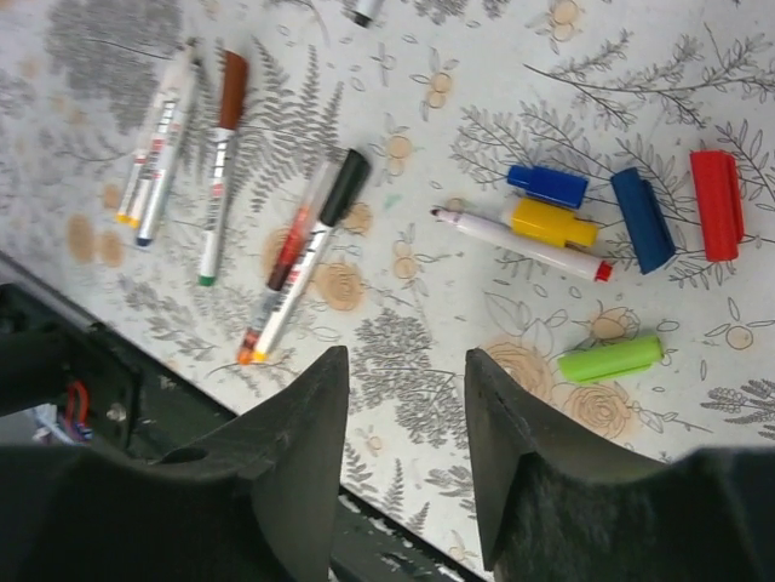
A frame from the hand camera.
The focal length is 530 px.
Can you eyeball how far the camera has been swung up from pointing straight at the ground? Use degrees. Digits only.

32

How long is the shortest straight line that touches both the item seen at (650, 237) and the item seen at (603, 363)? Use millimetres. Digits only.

26

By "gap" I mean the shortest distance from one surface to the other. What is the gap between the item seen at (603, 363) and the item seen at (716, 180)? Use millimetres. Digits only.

37

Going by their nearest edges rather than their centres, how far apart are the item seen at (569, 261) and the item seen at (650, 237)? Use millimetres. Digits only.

12

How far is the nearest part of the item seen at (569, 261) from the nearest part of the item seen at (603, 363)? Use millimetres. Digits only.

26

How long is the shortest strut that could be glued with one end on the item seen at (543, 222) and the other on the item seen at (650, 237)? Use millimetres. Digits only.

11

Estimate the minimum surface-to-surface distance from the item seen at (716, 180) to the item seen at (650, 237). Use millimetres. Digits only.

11

